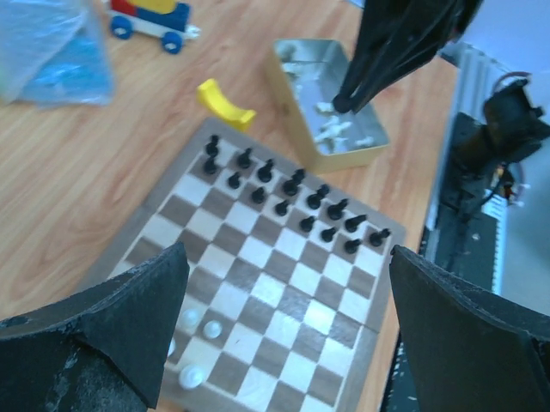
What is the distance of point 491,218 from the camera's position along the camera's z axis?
21.73 inches

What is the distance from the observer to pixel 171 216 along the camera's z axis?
0.39 m

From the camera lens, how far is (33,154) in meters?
0.40

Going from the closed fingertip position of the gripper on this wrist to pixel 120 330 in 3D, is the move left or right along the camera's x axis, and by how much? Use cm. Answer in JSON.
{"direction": "left", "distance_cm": 4.3}

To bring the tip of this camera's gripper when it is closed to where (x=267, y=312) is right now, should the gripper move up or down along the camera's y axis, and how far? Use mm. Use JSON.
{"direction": "down", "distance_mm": 90}

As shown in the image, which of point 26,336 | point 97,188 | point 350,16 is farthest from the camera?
point 350,16

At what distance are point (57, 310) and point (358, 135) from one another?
1.638ft

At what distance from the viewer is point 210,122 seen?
455mm

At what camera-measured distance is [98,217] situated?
395mm

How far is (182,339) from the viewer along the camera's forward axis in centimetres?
34.5

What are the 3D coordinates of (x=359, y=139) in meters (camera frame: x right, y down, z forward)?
(0.123, -0.096, 0.534)

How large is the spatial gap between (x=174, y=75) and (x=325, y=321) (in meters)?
0.37

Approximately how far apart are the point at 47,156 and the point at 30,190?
42 mm

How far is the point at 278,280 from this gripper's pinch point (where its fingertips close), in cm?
25.2

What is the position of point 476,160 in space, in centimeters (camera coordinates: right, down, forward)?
(30.3, -6.9, 54.3)

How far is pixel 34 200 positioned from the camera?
0.39 meters

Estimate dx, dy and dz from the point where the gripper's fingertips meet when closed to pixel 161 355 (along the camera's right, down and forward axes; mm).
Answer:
(-42, 29, -30)

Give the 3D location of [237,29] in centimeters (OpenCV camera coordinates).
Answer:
(-5.7, -27.0, 57.0)

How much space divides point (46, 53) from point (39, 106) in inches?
2.87

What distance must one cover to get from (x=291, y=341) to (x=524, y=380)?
0.33 m

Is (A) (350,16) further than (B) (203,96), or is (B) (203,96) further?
(A) (350,16)

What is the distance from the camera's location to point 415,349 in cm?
11.6

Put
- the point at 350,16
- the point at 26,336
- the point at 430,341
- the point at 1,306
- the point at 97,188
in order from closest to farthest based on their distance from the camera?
1. the point at 26,336
2. the point at 430,341
3. the point at 1,306
4. the point at 97,188
5. the point at 350,16

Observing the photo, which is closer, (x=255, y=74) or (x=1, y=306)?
(x=1, y=306)

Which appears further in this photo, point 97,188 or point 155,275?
point 97,188

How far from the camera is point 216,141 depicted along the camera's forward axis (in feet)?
1.37

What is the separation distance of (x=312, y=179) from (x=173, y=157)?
0.558 ft
